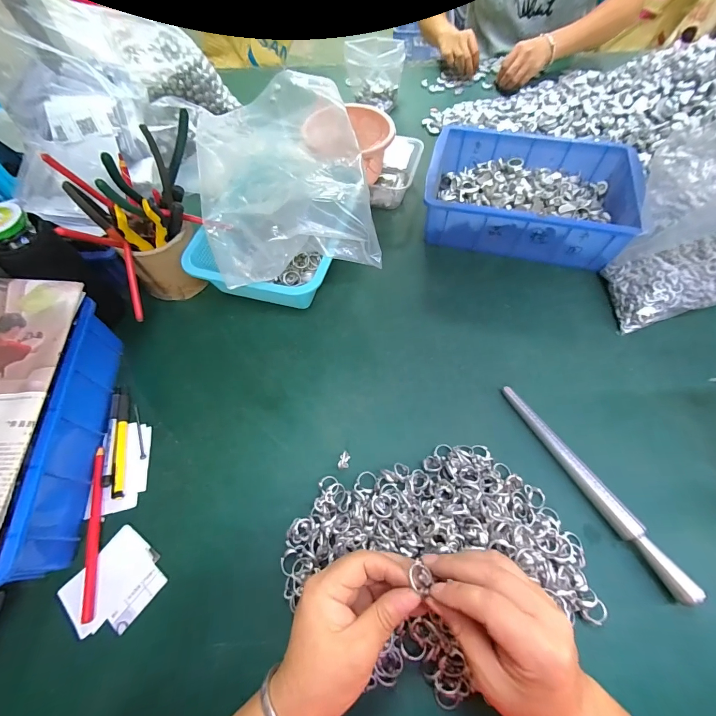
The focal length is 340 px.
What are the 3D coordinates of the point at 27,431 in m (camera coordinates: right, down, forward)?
(-0.289, 0.064, 0.299)

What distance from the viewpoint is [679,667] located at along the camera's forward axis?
0.950ft

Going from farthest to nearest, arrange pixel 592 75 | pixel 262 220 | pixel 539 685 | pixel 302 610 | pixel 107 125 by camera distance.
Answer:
pixel 592 75, pixel 107 125, pixel 262 220, pixel 302 610, pixel 539 685

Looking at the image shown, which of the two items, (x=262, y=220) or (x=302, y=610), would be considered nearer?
(x=302, y=610)

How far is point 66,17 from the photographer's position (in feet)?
1.48

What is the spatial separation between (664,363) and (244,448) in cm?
52.1

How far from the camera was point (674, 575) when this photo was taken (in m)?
0.31

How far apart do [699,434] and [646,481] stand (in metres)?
0.08

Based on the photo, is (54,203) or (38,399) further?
(54,203)

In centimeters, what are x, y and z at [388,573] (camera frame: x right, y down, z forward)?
(2.2, 15.2, 24.2)

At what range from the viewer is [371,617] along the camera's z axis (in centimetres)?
23.0

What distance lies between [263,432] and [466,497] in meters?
0.23

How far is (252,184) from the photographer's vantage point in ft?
1.50

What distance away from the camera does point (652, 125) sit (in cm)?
58.2

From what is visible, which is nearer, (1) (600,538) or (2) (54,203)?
(1) (600,538)

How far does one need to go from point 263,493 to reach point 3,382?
265 mm

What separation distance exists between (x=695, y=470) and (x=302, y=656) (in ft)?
1.41

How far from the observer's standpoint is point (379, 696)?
0.28 m

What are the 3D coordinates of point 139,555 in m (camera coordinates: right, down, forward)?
(-0.218, 0.197, 0.342)

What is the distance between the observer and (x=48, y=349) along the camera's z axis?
0.33m

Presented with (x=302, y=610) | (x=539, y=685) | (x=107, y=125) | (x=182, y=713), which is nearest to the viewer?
(x=539, y=685)

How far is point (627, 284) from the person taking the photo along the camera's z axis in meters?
0.47

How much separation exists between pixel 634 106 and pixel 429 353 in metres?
0.61
